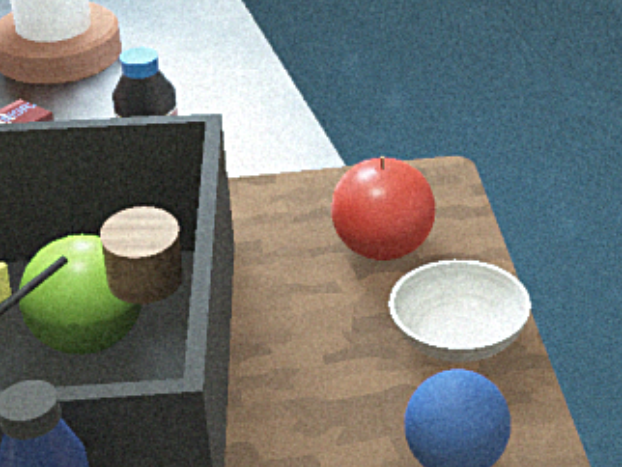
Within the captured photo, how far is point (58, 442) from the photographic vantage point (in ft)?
2.262

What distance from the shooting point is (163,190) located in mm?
987

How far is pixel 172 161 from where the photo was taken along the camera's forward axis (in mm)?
972

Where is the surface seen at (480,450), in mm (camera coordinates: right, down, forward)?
(102, 131, 777)

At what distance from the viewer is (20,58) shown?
4.079 ft

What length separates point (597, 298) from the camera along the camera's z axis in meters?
1.997

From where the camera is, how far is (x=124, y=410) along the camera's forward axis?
0.724 metres

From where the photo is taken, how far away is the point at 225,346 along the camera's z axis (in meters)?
0.886

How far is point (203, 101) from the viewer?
1.220 metres

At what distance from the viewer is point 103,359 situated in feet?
3.029
